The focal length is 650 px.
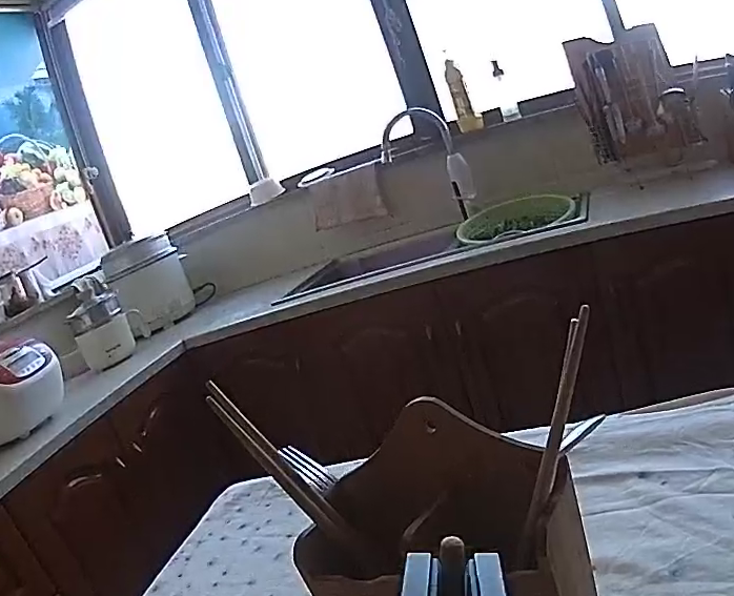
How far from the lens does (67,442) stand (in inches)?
47.70

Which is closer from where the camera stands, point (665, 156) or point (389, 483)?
point (389, 483)

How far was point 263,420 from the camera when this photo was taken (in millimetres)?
1608

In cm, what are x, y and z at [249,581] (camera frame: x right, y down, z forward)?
(-11.0, 24.9, 53.4)

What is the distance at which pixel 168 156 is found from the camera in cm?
229.4

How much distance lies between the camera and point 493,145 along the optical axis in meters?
1.734

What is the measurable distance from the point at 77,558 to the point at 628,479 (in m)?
1.099

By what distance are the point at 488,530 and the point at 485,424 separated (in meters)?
1.096

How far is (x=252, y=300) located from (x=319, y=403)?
1.275 feet

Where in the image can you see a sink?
(418,252)

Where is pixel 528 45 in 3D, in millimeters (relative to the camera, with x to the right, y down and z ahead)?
(455, -768, 1791)

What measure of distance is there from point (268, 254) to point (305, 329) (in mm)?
629

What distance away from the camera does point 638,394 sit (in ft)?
4.107

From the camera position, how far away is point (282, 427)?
1590mm

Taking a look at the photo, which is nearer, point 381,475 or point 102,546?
point 381,475

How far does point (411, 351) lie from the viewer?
55.54 inches

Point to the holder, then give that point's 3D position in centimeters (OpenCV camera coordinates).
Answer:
(473, 473), at (5.4, 9.0, 32.0)

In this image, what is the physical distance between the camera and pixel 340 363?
4.861 feet

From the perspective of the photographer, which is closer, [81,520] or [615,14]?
[81,520]
